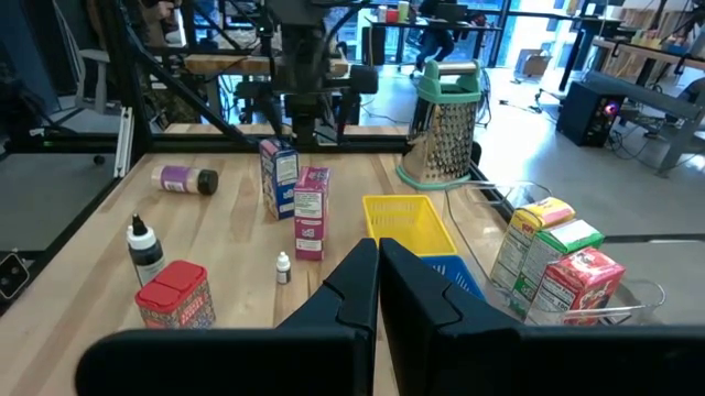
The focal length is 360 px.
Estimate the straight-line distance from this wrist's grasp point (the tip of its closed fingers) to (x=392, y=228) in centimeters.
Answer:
50.3

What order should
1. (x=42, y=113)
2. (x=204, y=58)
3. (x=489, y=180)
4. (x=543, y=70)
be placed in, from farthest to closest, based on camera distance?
(x=543, y=70), (x=42, y=113), (x=204, y=58), (x=489, y=180)

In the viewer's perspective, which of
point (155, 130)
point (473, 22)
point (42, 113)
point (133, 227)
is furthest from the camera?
point (473, 22)

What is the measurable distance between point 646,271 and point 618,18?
2.898 metres

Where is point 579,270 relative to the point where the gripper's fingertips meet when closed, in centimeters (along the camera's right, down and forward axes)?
(21.7, 5.3, 24.3)

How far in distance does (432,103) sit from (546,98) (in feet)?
13.189

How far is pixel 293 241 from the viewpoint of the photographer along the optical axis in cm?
56.7

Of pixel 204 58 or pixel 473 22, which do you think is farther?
pixel 473 22

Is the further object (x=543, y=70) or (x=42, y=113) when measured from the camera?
(x=543, y=70)

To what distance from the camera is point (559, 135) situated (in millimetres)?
3373

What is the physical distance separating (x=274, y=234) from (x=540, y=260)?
0.382 metres

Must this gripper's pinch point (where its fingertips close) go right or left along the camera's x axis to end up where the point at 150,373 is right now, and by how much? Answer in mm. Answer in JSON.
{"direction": "left", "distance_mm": 30}

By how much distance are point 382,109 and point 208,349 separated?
3.458m

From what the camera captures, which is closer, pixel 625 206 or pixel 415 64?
pixel 625 206

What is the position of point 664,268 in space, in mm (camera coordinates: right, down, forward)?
(1627, 368, 1832)

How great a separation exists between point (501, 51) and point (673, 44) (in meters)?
2.250

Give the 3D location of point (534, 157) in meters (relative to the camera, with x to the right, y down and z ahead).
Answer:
(1.500, -0.327, 2.897)

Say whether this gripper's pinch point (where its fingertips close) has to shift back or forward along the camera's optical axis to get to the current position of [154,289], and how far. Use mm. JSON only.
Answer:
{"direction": "forward", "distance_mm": 256}

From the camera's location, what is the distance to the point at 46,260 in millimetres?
494

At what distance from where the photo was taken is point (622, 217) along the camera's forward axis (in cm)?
220.6

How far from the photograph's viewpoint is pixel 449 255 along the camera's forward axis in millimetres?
465

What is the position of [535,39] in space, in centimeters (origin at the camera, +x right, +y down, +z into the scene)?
(238.8, -204.9, 456.7)

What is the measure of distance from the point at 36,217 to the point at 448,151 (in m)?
2.196

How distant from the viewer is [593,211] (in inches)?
88.68

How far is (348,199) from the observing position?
2.244ft

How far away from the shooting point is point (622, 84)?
2.913 m

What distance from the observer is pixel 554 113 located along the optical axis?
3.701m
